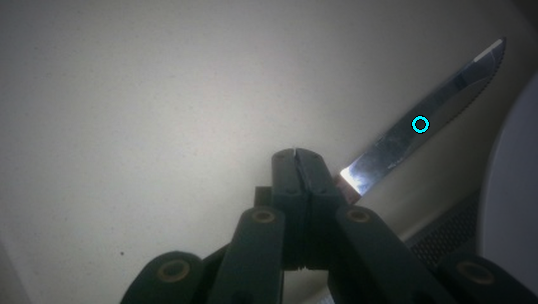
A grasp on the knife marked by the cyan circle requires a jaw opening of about 0.015 metres.
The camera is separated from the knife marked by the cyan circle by 0.129 metres.
